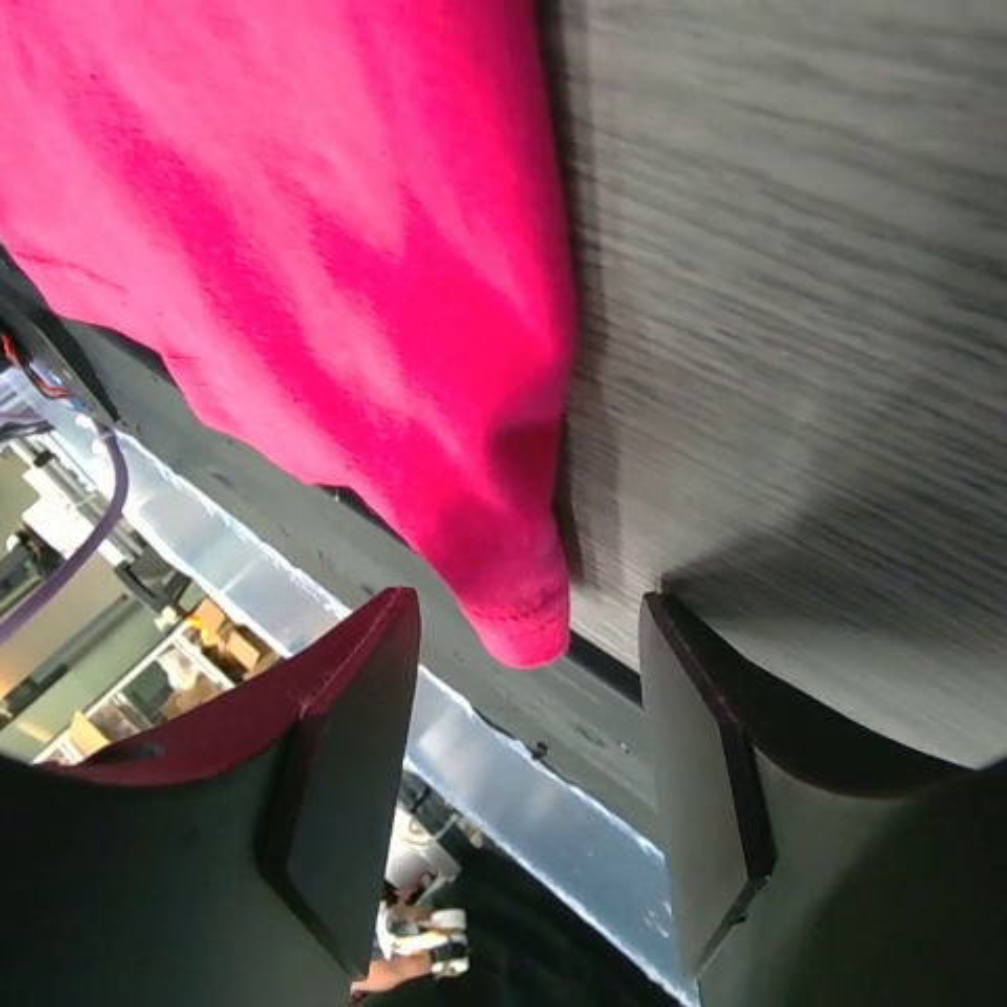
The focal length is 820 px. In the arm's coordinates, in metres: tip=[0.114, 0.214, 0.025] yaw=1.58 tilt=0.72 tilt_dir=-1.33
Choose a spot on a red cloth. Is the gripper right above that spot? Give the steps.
Red cloth: pixel (301, 194)
Spot straight below the gripper: (526, 600)
Gap right in the picture ≈ -0.045 m
Gap up in the picture ≈ 0.061 m
Picture right, in the arm's axes = (cos(yaw), sin(yaw)) = (cos(1.58), sin(1.58)) = (-0.009, 1.000)
Picture up, in the arm's axes = (-sin(yaw), cos(yaw)) = (-1.000, -0.009)
Move = gap right · picture right + gap up · picture up = -0.045 · (-0.009, 1.000) + 0.061 · (-1.000, -0.009) = (-0.061, -0.046) m
Target = tip + move = (0.114, 0.214) + (-0.061, -0.046) = (0.053, 0.168) m
Length of the move = √((-0.061)² + (-0.046)²) = 0.076 m
Lined up (within 0.02 m)? 0.076 ≥ 0.02, so no
